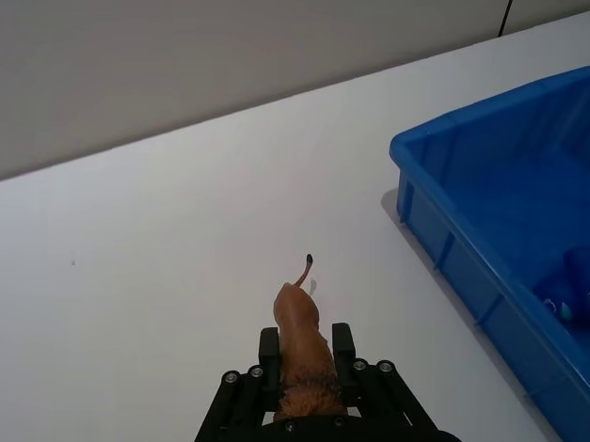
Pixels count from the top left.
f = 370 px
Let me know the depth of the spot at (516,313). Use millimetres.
185 mm
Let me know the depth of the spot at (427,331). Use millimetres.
239 mm
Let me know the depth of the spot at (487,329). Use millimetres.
226 mm
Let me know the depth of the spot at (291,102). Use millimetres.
391 mm
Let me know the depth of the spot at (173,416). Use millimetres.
226 mm
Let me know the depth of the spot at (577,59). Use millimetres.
386 mm
